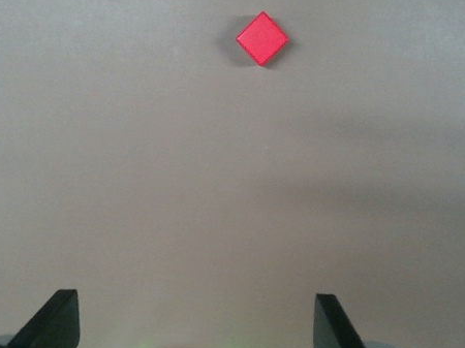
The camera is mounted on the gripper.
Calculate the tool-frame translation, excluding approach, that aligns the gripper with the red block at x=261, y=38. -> Right: 6.1 cm; up: 19.4 cm
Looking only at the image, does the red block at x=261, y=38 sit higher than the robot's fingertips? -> Yes
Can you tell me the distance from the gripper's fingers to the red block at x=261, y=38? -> Approx. 41.9 cm
